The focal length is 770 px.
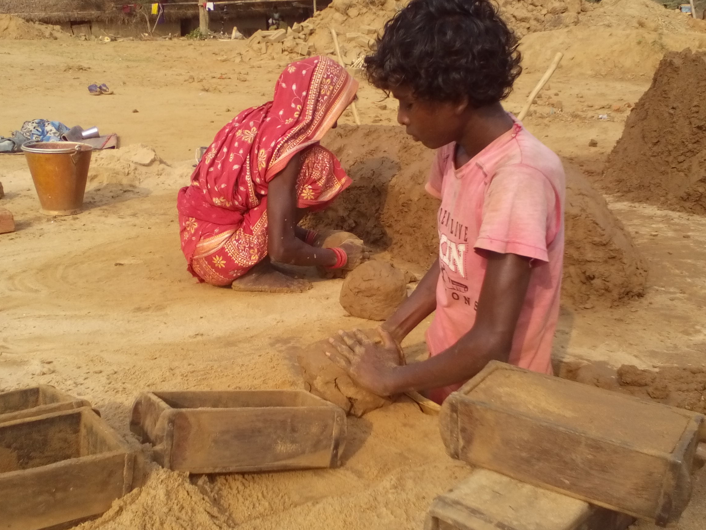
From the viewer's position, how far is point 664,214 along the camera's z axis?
20.3 feet

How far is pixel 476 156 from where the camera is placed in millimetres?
2263

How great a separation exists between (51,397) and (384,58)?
1.57 metres

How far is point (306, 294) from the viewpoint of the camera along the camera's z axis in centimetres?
452

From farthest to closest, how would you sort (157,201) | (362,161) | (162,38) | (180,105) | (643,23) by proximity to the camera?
1. (162,38)
2. (643,23)
3. (180,105)
4. (157,201)
5. (362,161)

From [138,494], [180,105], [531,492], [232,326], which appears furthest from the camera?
[180,105]

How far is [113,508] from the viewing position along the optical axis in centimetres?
217

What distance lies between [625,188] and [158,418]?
5540 millimetres

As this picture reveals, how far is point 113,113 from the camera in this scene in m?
10.4

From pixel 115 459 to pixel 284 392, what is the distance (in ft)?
2.15

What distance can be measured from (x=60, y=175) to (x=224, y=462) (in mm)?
4359

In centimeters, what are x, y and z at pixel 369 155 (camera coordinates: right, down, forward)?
(11, -78, 552)

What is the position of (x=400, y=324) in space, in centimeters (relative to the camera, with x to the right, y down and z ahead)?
(17, 21, 278)

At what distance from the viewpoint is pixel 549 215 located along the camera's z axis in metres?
2.15

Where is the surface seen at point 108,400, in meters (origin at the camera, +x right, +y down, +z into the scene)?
(-0.99, 0.55, 3.10)

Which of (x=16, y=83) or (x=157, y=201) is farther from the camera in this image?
(x=16, y=83)

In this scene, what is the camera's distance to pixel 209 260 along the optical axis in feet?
14.7

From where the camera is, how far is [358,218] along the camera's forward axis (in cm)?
551

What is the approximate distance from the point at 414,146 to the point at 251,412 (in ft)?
11.3

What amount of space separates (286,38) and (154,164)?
9464 millimetres

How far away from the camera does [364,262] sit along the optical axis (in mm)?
4468

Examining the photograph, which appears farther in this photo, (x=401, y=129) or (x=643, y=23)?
(x=643, y=23)

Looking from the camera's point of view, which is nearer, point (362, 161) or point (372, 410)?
point (372, 410)
